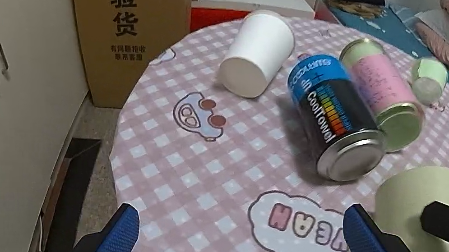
Query: In the camera's view, which way would the white paper cup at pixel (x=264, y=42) need to slide to line up with the pink-labelled jar: left or right?
(A) right
(B) left
Result: (A)
Query: If you index the photo as a matrix with rows counted from the top, does the pink-labelled jar sit in a later row than the white paper cup?
(A) no
(B) yes
Result: (B)
Query: Which direction, left or right in the image, do you nudge the pink-labelled jar to move it farther from the white paper cup?
(A) right
(B) left
Result: (A)
